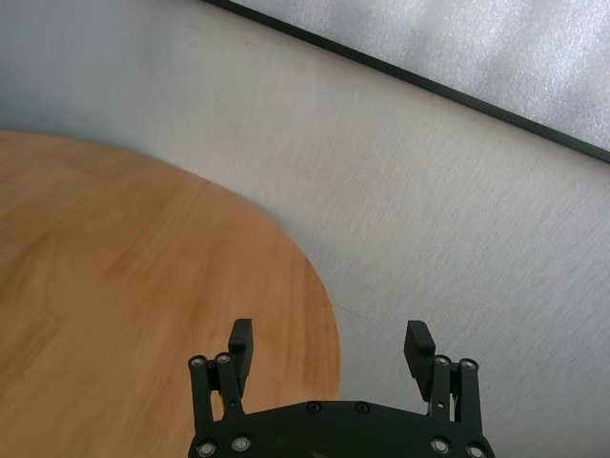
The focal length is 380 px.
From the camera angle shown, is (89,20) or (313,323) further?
(89,20)

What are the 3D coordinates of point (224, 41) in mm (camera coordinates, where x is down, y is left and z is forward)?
(-258, 110, 508)

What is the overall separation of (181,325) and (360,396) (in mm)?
470

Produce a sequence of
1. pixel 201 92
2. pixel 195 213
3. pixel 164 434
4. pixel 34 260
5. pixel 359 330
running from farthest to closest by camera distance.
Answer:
pixel 359 330 → pixel 201 92 → pixel 195 213 → pixel 34 260 → pixel 164 434

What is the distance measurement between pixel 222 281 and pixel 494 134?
14.76 inches

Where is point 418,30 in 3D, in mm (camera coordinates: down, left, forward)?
(-233, -132, 432)

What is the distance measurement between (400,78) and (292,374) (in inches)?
13.96

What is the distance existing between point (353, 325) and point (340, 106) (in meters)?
0.351

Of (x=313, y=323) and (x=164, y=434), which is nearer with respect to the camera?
(x=164, y=434)

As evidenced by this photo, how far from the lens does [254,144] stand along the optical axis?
554 millimetres

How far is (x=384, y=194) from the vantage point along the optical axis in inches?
21.00

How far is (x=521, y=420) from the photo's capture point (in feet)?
2.030

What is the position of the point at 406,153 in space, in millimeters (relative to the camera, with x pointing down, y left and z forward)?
(-105, -136, 505)

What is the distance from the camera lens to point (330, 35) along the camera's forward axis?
0.457 meters

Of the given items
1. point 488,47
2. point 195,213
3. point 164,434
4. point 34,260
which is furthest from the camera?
point 195,213

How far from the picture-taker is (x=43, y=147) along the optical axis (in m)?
0.510

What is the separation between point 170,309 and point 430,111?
1.263ft

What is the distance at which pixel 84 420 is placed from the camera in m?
0.236

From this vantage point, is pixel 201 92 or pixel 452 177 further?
pixel 201 92

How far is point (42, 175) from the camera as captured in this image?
1.488 feet

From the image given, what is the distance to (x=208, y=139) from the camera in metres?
0.570

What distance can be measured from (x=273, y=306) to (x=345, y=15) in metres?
0.349

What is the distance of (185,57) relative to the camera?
53.1cm
